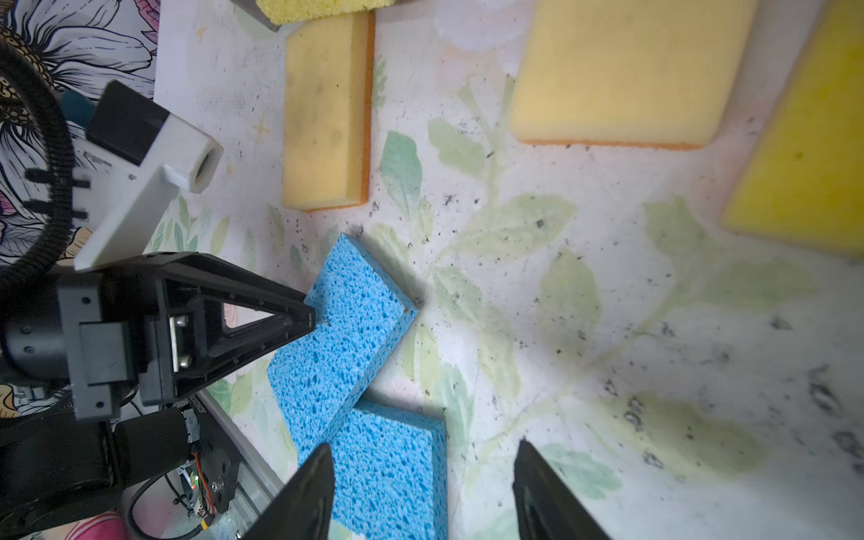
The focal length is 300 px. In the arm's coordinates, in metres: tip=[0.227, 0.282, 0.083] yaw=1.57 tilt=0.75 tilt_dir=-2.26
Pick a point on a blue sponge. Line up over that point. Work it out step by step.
Blue sponge: at (322, 370)
Where the gripper would land: (503, 389)
Offset right in the image ≈ -0.110 m
Offset up in the image ≈ -0.002 m
Image right, in the arm's axes = (cos(yaw), sin(yaw)) = (cos(1.57), sin(1.57)) = (0.001, 1.000)
Image up, in the arm's axes = (-sin(yaw), cos(yaw)) = (-1.000, 0.001)
Move = offset right × image right + offset up × image up = -0.110 × (0.001, 1.000) + (-0.002) × (-1.000, 0.001) = (0.002, -0.110) m
Target = tip + move = (0.227, 0.282) + (0.002, -0.110) = (0.229, 0.172) m
Distance to move = √(0.002² + (-0.110)²) = 0.110 m
Lined up already (within 0.02 m)? 0.110 ≥ 0.02, so no
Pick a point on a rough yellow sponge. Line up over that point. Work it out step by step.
Rough yellow sponge: at (628, 70)
Where the gripper would land: (503, 389)
Offset right in the image ≈ 0.051 m
Offset up in the image ≈ 0.121 m
Image right, in the arm's axes = (cos(yaw), sin(yaw)) = (cos(1.57), sin(1.57)) = (0.001, 1.000)
Image up, in the arm's axes = (-sin(yaw), cos(yaw)) = (-1.000, 0.001)
Move = offset right × image right + offset up × image up = 0.051 × (0.001, 1.000) + 0.121 × (-1.000, 0.001) = (-0.121, 0.051) m
Target = tip + move = (0.227, 0.282) + (-0.121, 0.051) = (0.106, 0.333) m
Distance to move = √((-0.121)² + 0.051²) = 0.131 m
Lined up already (within 0.02 m)? 0.131 ≥ 0.02, so no
